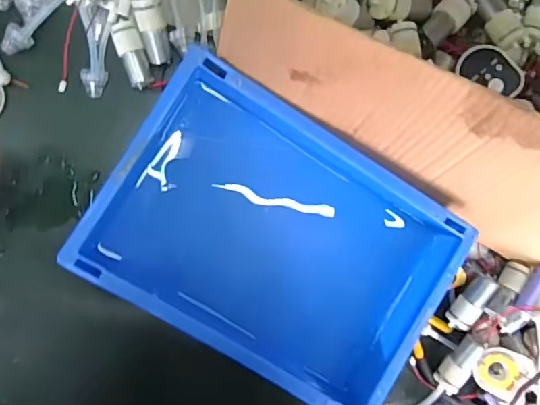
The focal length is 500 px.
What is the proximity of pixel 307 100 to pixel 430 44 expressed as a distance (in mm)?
132

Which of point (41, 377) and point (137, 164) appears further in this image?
point (41, 377)

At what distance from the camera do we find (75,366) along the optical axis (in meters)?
0.524

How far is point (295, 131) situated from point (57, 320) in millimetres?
307

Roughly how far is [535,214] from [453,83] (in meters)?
0.187

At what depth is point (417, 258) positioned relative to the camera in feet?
1.651

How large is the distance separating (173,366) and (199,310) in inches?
5.18

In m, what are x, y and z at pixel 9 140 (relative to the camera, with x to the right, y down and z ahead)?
(-0.250, -0.060, 0.475)

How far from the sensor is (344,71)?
1.237 ft

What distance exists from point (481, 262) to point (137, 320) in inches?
14.73

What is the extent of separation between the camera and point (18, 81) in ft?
1.546

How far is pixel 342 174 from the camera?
1.587ft

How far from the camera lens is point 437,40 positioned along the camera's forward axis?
456mm

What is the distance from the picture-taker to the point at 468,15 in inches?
18.13

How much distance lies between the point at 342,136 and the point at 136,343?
1.033 ft

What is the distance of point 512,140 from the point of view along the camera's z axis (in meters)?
0.382

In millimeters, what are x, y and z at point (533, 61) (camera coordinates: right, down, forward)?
(250, -134, 478)

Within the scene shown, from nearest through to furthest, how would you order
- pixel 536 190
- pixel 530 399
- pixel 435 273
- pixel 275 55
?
1. pixel 275 55
2. pixel 536 190
3. pixel 435 273
4. pixel 530 399

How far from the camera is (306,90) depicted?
0.411 m

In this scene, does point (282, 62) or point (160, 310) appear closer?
point (282, 62)

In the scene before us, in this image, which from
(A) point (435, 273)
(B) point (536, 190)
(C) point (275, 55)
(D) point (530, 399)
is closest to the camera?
(C) point (275, 55)

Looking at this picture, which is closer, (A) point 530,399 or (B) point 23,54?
(B) point 23,54

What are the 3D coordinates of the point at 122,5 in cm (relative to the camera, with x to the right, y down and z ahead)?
(-13.5, -18.0, 45.2)
